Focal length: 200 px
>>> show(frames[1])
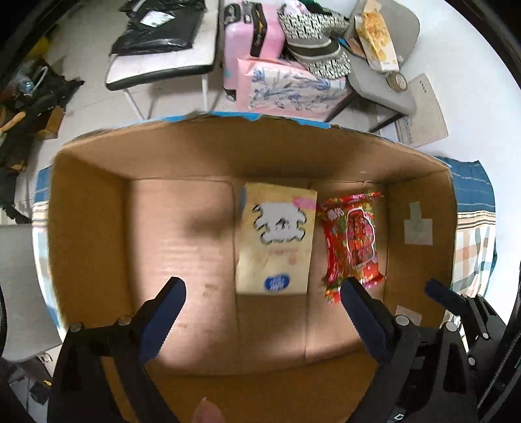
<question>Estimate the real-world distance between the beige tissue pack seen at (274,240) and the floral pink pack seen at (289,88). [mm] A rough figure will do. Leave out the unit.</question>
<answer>804</answer>
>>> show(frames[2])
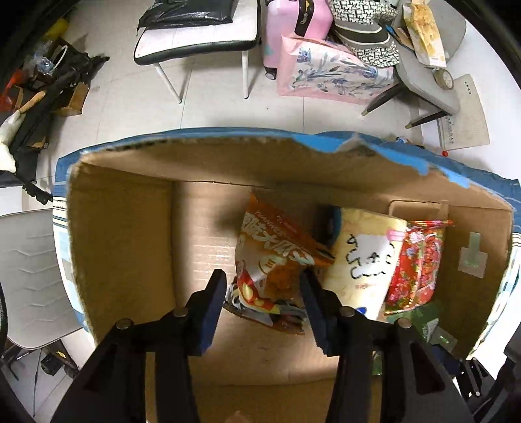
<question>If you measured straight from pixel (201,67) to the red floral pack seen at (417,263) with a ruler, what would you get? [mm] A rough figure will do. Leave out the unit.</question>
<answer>1173</answer>
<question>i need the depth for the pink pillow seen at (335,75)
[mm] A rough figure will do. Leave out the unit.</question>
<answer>610</answer>
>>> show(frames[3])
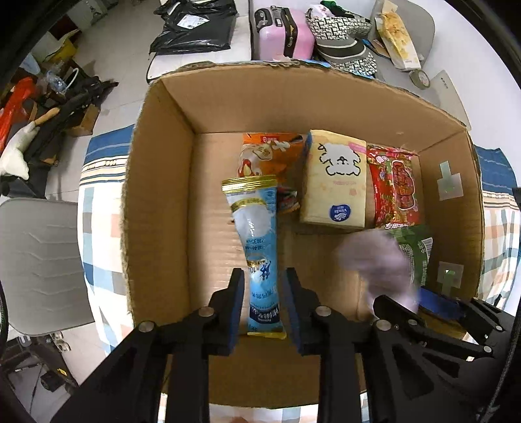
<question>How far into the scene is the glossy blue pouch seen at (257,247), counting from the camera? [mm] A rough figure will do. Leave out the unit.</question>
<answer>160</answer>
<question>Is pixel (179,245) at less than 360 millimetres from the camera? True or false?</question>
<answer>true</answer>
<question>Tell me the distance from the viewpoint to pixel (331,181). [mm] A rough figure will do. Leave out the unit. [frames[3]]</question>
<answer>175</answer>
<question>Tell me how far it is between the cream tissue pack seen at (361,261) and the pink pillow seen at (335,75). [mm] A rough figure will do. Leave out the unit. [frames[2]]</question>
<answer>816</answer>
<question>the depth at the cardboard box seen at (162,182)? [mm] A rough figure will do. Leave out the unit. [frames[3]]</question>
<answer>154</answer>
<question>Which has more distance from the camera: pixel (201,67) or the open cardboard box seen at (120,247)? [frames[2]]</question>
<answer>pixel (201,67)</answer>
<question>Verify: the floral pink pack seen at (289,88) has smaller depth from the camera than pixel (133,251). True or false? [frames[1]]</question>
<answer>false</answer>
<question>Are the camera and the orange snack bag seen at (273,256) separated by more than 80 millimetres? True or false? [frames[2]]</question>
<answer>true</answer>
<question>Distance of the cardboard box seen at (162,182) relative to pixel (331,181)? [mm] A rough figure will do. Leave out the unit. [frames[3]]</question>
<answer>151</answer>
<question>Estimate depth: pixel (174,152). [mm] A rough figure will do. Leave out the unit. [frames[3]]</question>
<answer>168</answer>
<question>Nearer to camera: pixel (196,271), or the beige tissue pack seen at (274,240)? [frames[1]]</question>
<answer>beige tissue pack seen at (274,240)</answer>
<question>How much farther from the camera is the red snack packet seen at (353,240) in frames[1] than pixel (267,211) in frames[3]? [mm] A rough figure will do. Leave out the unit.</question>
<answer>31</answer>
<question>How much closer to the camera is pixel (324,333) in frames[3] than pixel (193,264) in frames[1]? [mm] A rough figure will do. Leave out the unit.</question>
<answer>124</answer>
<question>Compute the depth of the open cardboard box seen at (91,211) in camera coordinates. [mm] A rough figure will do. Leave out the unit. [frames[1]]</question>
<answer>119</answer>
